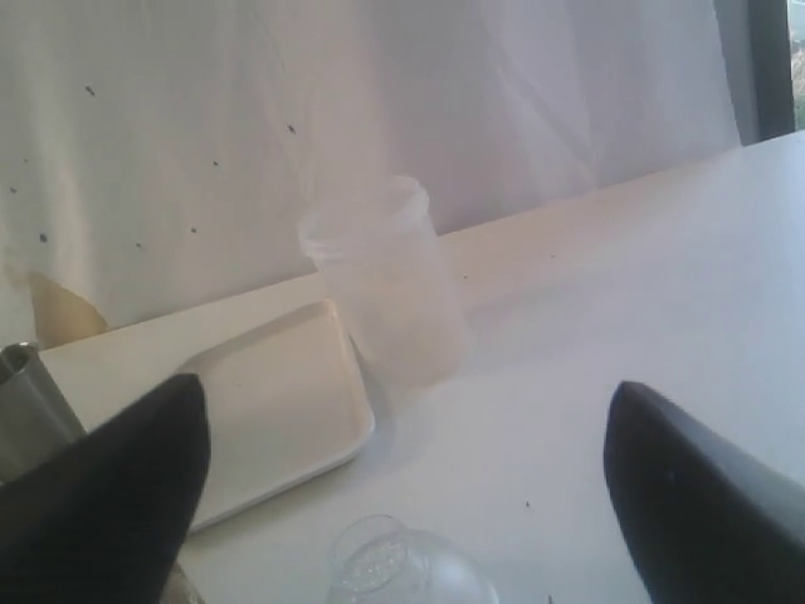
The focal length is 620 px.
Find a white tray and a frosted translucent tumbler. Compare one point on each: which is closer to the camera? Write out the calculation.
White tray: at (289, 409), depth ≈ 51.2 cm
Frosted translucent tumbler: at (370, 242), depth ≈ 41.9 cm
Comparison: 41.9 < 51.2
Closer to the camera: frosted translucent tumbler
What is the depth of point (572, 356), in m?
0.449
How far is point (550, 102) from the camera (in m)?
0.635
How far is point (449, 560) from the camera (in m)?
0.290
